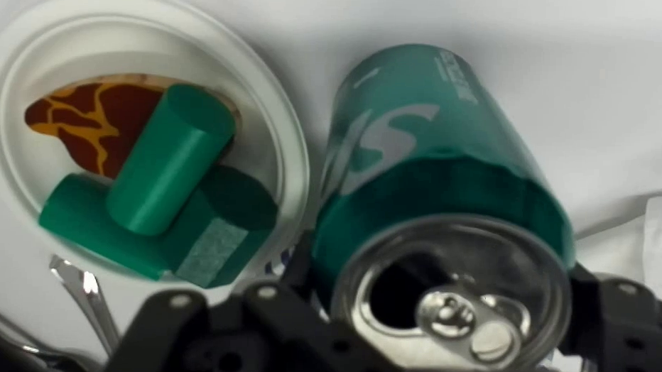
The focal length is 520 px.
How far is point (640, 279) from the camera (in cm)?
24.2
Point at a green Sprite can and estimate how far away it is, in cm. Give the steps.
Location: (443, 242)
Opposite edges: (322, 199), (567, 218)
Apparent span = √((567 - 322)² + (218 - 199)²) = 246 px
Physical span ≈ 6.0 cm
Distance from the camera = focal length × physical span / apparent span = 520 × 6.0 / 246 = 12.7 cm
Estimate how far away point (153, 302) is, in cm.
11.4
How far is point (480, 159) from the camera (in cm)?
12.0
